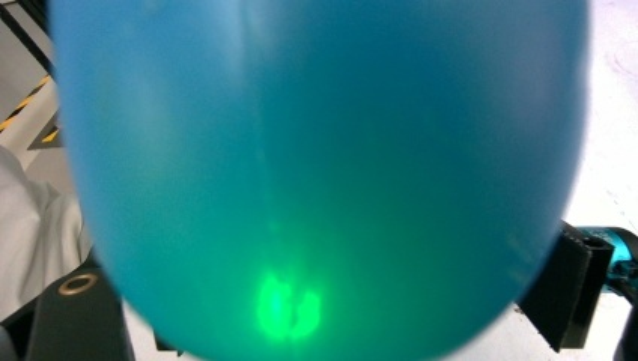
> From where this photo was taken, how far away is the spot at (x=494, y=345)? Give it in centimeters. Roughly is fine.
Around 15 cm.
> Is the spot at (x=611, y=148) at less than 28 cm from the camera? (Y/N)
Y.
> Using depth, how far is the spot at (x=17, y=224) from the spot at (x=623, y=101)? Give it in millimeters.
Around 511 mm.
